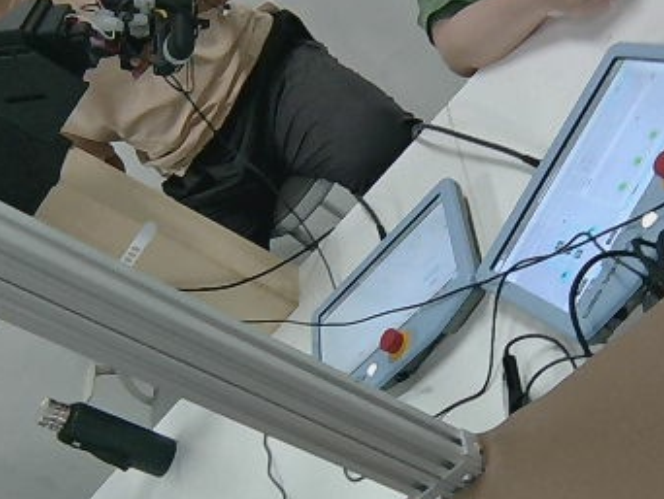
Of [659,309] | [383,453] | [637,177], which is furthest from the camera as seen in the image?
[637,177]

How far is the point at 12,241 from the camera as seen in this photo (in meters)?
0.531

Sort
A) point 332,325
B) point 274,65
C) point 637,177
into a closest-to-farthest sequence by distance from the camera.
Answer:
point 637,177 → point 332,325 → point 274,65

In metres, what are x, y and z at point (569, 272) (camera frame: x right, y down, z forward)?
(0.224, 0.022, 0.831)

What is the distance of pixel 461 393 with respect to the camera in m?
0.933

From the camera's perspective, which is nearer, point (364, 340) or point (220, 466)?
point (364, 340)

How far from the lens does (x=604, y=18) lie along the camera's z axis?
1.044 metres

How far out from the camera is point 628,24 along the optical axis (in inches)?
39.32

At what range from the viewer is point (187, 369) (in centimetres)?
59.5

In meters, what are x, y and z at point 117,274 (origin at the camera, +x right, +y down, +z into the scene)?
(-0.131, 0.016, 0.562)

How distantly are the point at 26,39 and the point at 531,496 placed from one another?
84.8 cm

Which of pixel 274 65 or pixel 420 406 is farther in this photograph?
pixel 274 65

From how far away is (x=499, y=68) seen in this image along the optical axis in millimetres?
1202

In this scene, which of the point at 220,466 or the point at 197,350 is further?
the point at 220,466

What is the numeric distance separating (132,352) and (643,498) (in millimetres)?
337

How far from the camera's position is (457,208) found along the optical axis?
1.057 m

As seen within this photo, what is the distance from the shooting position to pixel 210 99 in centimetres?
169.8

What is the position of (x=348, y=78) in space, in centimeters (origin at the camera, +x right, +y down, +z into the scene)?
(2.9, -29.3, 156.6)

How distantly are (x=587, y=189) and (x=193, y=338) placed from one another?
458 mm

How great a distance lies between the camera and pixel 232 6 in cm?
175.7

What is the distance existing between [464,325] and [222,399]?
43.1 cm

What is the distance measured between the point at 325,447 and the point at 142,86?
1.194 m

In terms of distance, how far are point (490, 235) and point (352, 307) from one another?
0.231 metres
